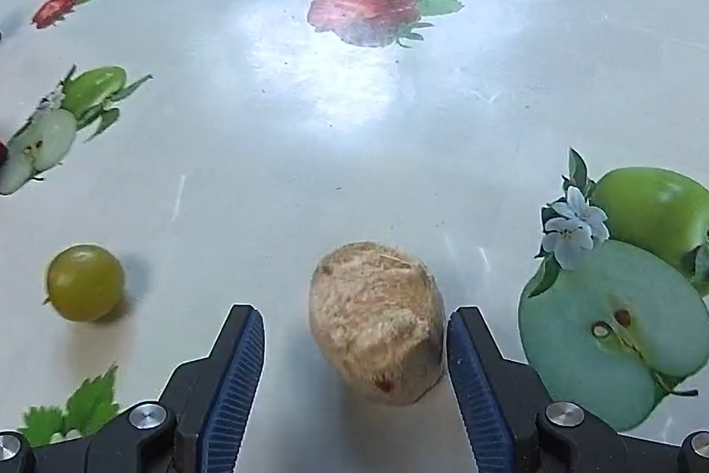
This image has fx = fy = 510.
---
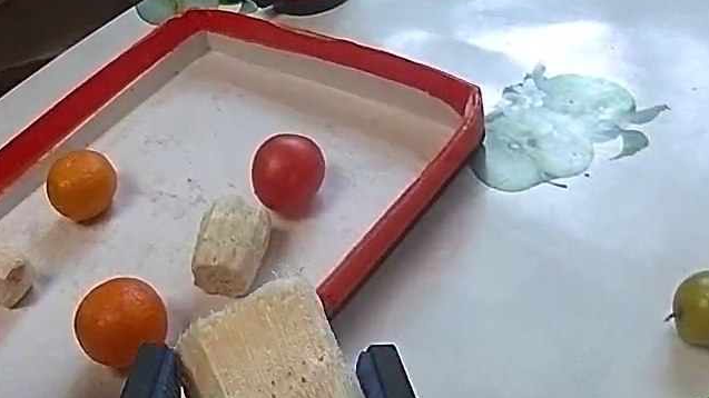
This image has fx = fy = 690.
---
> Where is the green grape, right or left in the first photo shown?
left
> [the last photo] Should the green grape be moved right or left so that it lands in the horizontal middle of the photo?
left
